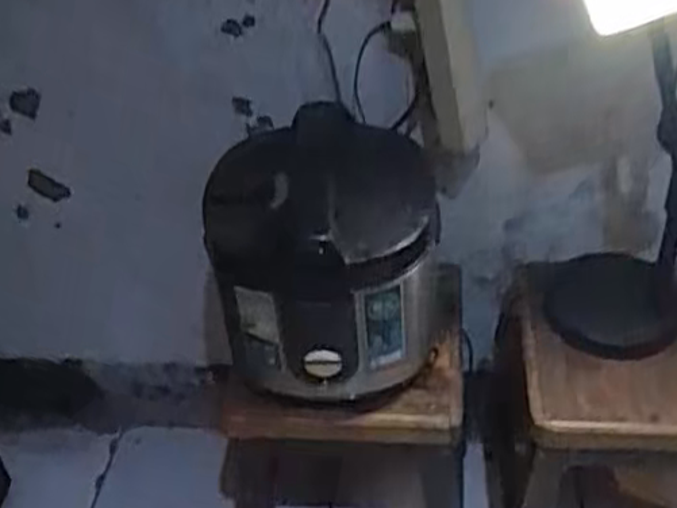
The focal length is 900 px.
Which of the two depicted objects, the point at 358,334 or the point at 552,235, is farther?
the point at 552,235

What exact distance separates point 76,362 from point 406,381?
0.819m

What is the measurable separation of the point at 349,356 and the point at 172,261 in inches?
17.49

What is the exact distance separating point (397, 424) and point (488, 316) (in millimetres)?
336

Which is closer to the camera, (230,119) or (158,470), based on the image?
(230,119)

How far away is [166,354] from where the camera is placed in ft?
4.959

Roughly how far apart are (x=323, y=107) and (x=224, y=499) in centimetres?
75.5

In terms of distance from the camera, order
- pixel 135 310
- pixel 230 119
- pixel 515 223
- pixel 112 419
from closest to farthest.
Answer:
pixel 230 119
pixel 515 223
pixel 135 310
pixel 112 419

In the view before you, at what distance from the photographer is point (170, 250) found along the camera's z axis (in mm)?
1344

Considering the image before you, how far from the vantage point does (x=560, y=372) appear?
1.131 meters

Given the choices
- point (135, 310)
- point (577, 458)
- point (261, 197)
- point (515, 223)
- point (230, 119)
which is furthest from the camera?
point (135, 310)

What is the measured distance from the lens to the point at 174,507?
152.5cm

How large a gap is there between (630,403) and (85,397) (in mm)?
1033

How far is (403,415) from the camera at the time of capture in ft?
3.549

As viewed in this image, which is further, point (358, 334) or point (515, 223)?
point (515, 223)

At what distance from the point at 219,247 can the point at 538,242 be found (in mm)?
485

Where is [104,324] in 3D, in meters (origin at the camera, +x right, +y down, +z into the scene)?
(-0.417, 0.127, 1.605)

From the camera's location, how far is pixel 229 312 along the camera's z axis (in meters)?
1.256

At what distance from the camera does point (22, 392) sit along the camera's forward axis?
5.665ft

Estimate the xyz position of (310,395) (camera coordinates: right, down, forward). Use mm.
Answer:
(-33, 166, 1057)

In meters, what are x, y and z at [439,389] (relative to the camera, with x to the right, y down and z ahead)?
(0.122, 0.164, 1.088)

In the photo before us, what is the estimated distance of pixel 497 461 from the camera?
155.9 centimetres

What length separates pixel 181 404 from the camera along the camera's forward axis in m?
1.621
